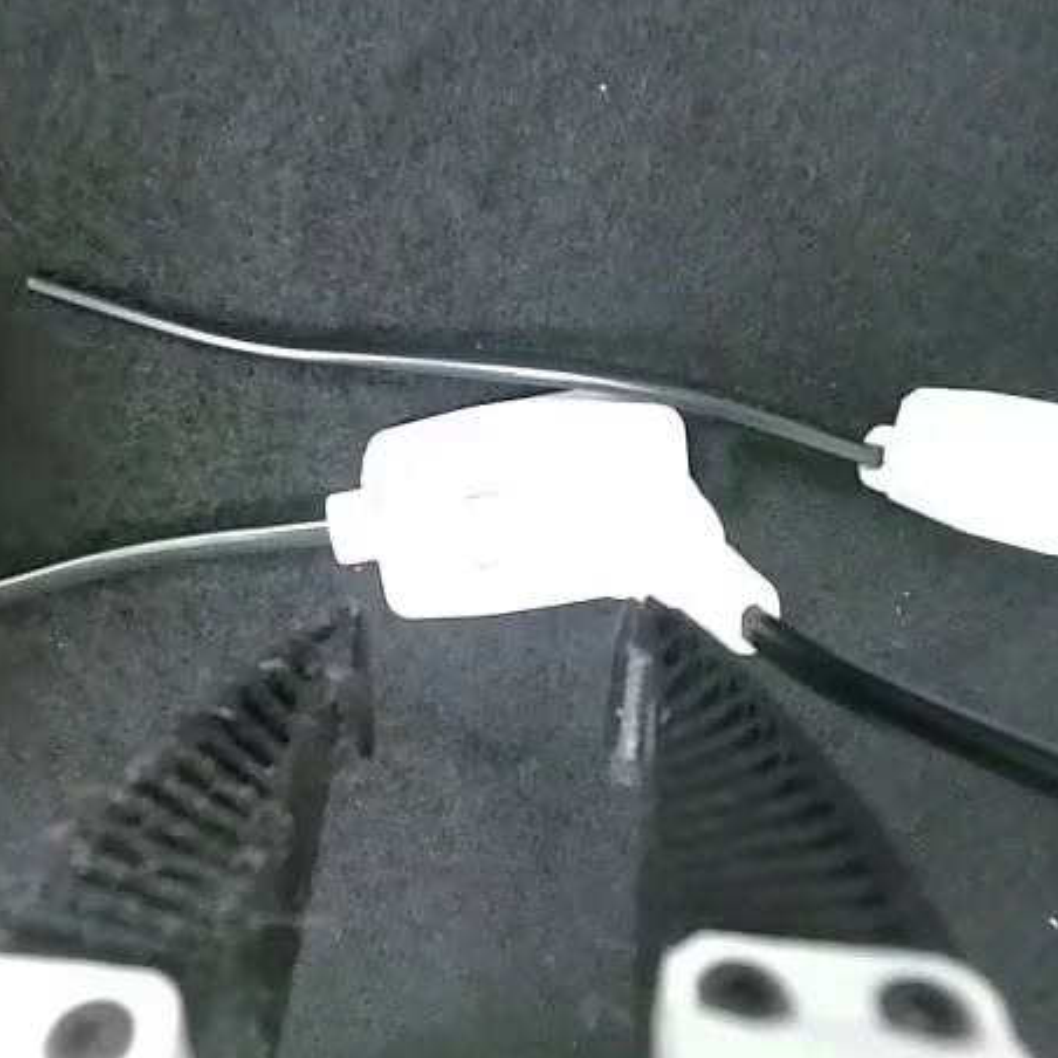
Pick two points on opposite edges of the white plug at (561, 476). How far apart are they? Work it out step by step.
Physical size ≈ 3.3 cm
Edge pixels: (548, 605), (570, 394)
Size in the image = √((570 - 548)² + (605 - 394)²) = 212 px
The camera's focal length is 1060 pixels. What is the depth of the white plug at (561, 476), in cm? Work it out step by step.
Depth = focal length × physical size / size in the image = 1060 × 3.3 / 212 = 16.5 cm
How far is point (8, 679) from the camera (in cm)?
19.4
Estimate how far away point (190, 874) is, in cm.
9.0
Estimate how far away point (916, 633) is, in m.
0.19
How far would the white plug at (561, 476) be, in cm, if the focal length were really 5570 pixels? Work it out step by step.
Depth = focal length × physical size / size in the image = 5570 × 3.3 / 212 = 86.7 cm
